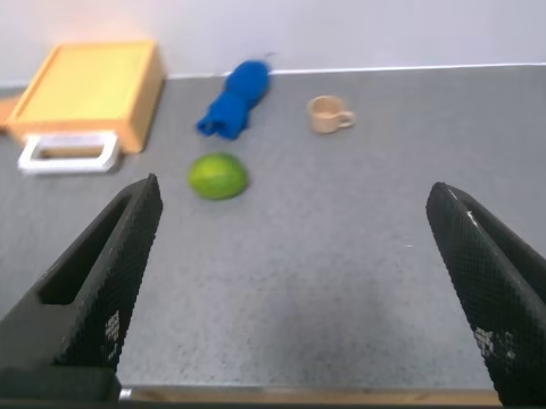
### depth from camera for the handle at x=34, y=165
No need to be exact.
56 cm

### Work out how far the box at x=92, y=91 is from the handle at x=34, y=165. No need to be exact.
15 cm

